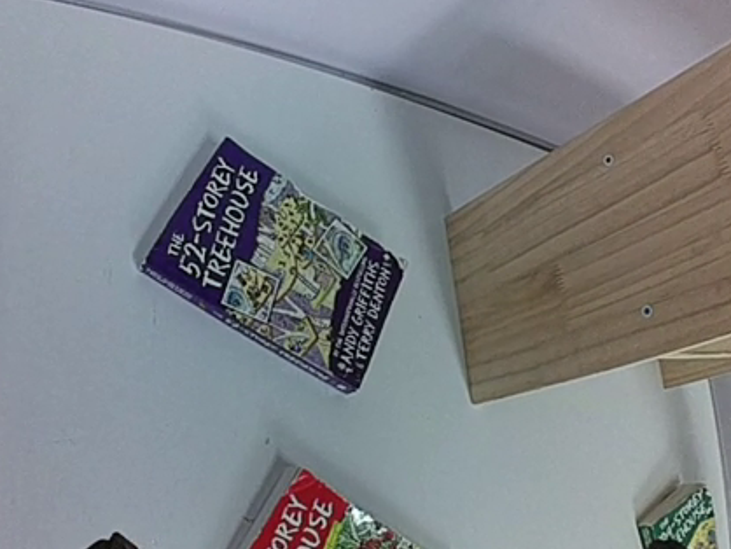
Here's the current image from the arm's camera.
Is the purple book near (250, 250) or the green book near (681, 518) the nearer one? the purple book
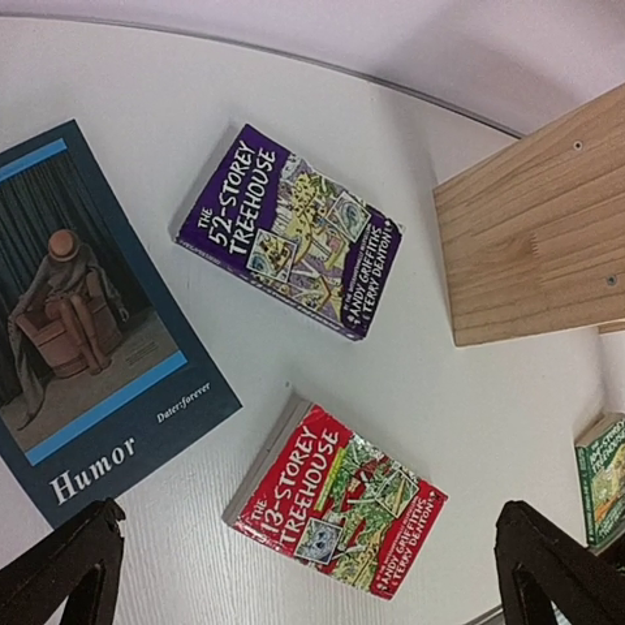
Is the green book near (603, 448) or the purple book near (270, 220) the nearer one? the purple book
